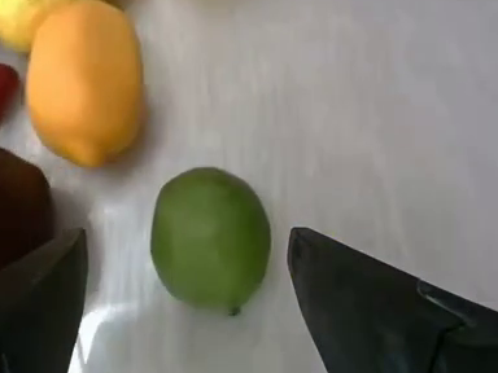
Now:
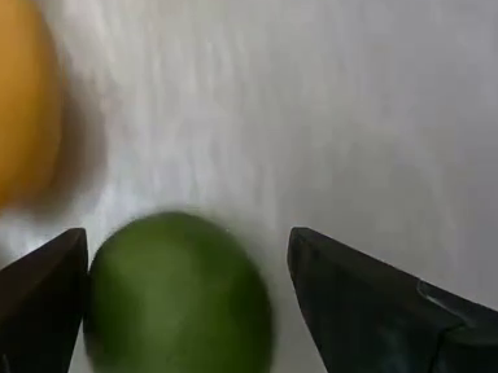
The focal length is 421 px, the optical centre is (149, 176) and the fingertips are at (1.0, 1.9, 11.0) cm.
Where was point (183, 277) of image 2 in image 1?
[214, 203]
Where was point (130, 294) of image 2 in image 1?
[176, 214]
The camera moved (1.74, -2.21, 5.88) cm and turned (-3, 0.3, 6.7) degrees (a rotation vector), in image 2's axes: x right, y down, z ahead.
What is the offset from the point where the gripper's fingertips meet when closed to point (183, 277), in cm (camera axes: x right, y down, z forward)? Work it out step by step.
Match in image 1: (214, 203)
Lens distortion: small
Without the rotation = (214, 203) rotated by (3, -0.3, -6.7) degrees = (213, 173)
Disparity in y = 173 − 277 = -104 px
Pixels from centre = 173 − 176 = -3 px
Depth = (focal length × move down − pixels from centre × move ahead) ÷ disparity = (421 × (-2.21) − (-3) × 5.88) ÷ (-104) = (-930.41 − (-17.64)) ÷ (-104) = -912.77 ÷ (-104) = 8.8 cm
Right of the camera = (x − centre x) × depth ÷ focal length = (183 − 149) × 8.8 ÷ 421 = 0.7 cm
Down from the camera = (y − centre y) × depth ÷ focal length = (277 − 176) × 8.8 ÷ 421 = 2.1 cm
From the fingertips = (right, down, depth) − fingertips = (0.7, 2.1, 8.8) − (1.0, 1.9, 11.0) = (-0.3, 0.2, -2.2) cm
Would the fingertips close on that exact spot? yes
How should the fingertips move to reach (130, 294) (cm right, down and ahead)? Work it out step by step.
Match in image 1: (176, 214)
Lens distortion: small
Without the rotation = (176, 214) rotated by (3, -0.3, -6.7) degrees = (177, 189)
Disparity in y = 189 − 294 = -105 px
Pixels from centre = 189 − 176 = 13 px
Depth = (focal length × move down − pixels from centre × move ahead) ÷ disparity = (421 × (-2.21) − 13 × 5.88) ÷ (-105) = (-930.41 − 76.44) ÷ (-105) = -1006.85 ÷ (-105) = 9.6 cm
Right of the camera = (x − centre x) × depth ÷ focal length = (130 − 149) × 9.6 ÷ 421 = -0.4 cm
Down from the camera = (y − centre y) × depth ÷ focal length = (294 − 176) × 9.6 ÷ 421 = 2.7 cm
From the fingertips = (right, down, depth) − fingertips = (-0.4, 2.7, 9.6) − (1.0, 1.9, 11.0) = (-1.4, 0.8, -1.4) cm
Would the fingertips close on that exact spot? yes
